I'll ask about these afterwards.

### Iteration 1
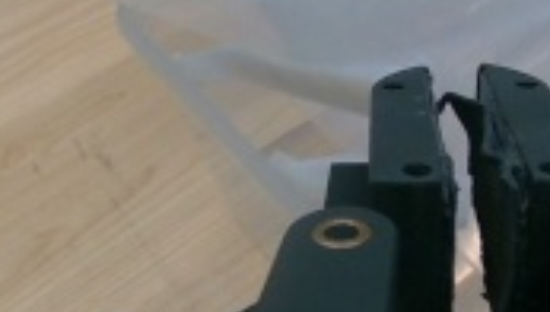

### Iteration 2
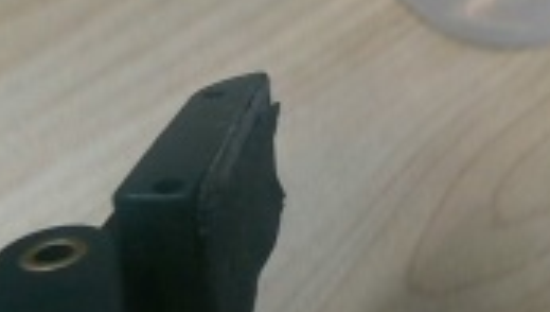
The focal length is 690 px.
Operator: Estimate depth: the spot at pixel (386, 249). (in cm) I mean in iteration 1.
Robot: Roughly 7.4cm from the viewpoint.

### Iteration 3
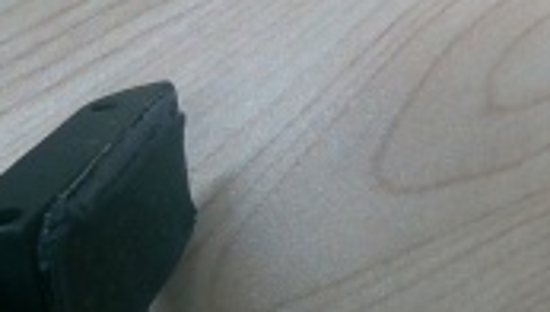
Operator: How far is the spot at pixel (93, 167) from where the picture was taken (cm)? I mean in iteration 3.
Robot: Roughly 7.6cm.
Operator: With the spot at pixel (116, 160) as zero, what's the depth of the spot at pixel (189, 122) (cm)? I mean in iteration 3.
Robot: It's 3.6cm deeper.
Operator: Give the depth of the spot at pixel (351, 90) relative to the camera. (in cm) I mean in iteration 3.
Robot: It's roughly 11.2cm from the lens.
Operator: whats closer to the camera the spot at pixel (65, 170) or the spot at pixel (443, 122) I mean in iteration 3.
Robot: The spot at pixel (65, 170) is nearer.
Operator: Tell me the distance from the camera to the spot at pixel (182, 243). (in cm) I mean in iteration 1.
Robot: I'd say 29.0cm.
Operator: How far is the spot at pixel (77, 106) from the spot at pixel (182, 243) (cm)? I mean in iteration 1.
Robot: That's roughly 11.2cm.
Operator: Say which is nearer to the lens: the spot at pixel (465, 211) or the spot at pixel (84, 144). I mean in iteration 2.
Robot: It looks like the spot at pixel (465, 211) is nearer.
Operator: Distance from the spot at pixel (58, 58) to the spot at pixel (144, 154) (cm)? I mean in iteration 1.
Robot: The distance is about 10.0cm.
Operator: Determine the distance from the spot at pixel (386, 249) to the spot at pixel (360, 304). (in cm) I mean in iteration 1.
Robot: Somewhere around 1.0cm.
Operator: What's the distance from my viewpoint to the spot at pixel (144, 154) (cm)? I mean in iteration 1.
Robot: Maybe 33.0cm.
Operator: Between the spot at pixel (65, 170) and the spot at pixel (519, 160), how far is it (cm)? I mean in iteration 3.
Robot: I get 6.5cm.
